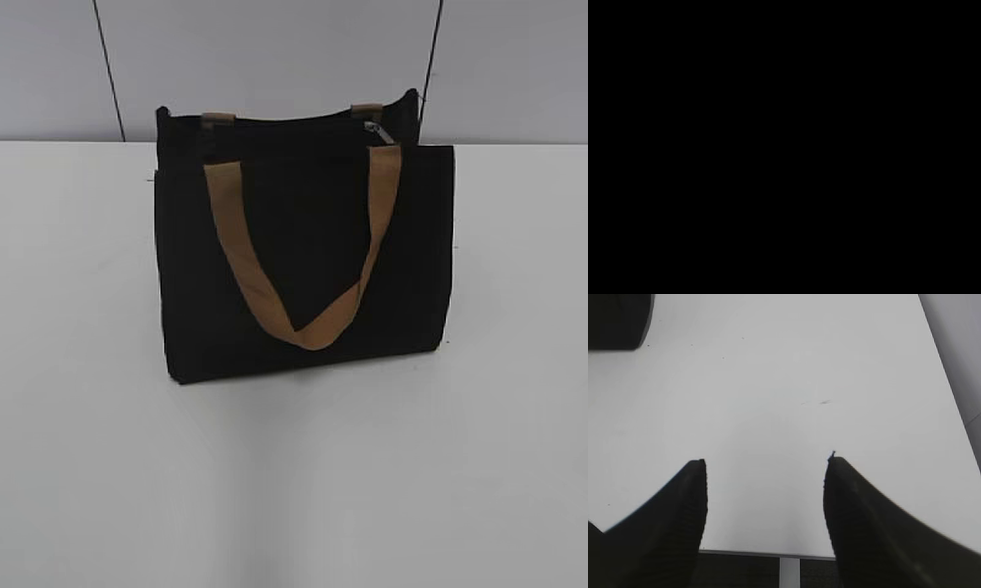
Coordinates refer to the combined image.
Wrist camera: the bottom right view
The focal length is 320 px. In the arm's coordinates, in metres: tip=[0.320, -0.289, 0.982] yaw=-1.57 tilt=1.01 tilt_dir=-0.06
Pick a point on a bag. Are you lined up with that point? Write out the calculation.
Bag: pixel (600, 307)
Spot straight below the gripper: (741, 570)
Offset right in the image ~ -0.165 m
Offset up in the image ~ 0.257 m
Image right, in the arm's axes = (cos(yaw), sin(yaw)) = (cos(-1.57), sin(-1.57)) = (0.001, -1.000)
Image up, in the arm's axes = (-sin(yaw), cos(yaw)) = (1.000, 0.001)
Move = offset right * image right + offset up * image up = -0.165 * (0.001, -1.000) + 0.257 * (1.000, 0.001) = (0.257, 0.165) m
Goal = tip + move = (0.320, -0.289) + (0.257, 0.165) = (0.577, -0.124) m
Distance to move = sqrt(0.257**2 + 0.165**2) = 0.305 m
Lined up (within 0.02 m)? 0.305 >= 0.02, so no
